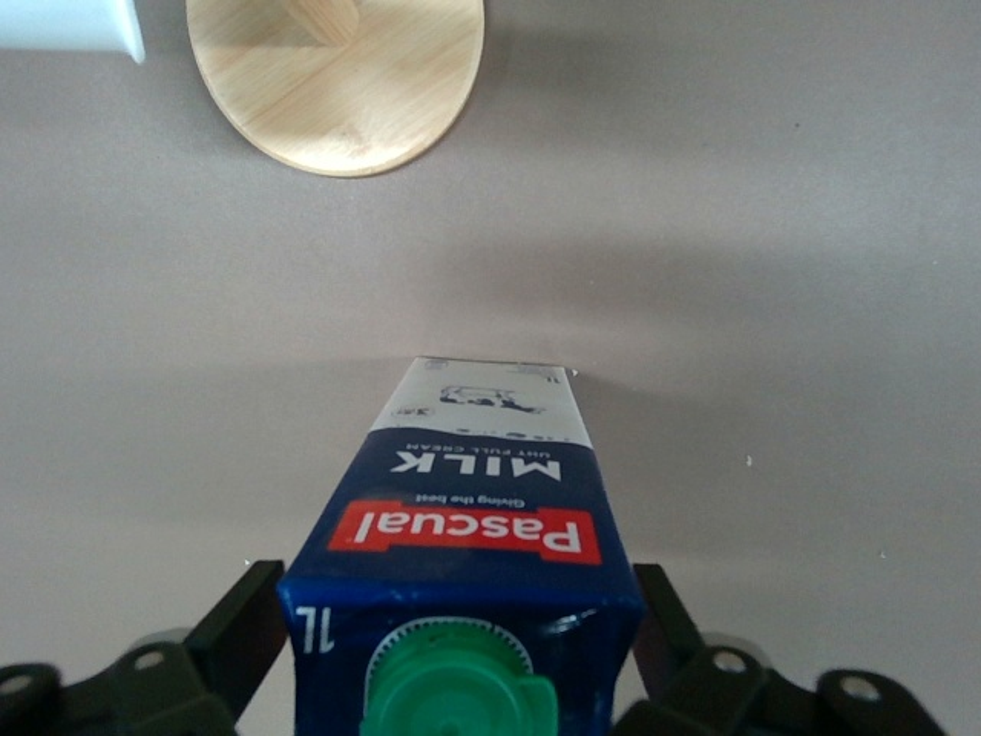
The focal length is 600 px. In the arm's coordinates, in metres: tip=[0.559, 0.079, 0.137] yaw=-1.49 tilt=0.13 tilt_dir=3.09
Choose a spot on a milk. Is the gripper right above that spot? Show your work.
Milk: pixel (483, 491)
Spot straight below the gripper: (479, 435)
Error right in the image ≈ 0.009 m
Error up in the image ≈ 0.034 m, ignoring height (the point only appears below the landing spot because of the viewpoint)
Image right, in the arm's axes = (cos(yaw), sin(yaw)) = (cos(-1.49), sin(-1.49)) = (0.081, -0.997)
Image up, in the arm's axes = (-sin(yaw), cos(yaw)) = (0.997, 0.081)
Move = error right × image right + error up × image up = 0.009 × (0.081, -0.997) + 0.034 × (0.997, 0.081) = (0.035, -0.006) m
Goal = tip + move = (0.559, 0.079) + (0.035, -0.006) = (0.594, 0.073) m
Distance to move = √(0.035² + (-0.006)²) = 0.036 m
Lined up (within 0.02 m)? 0.036 ≥ 0.02, so no
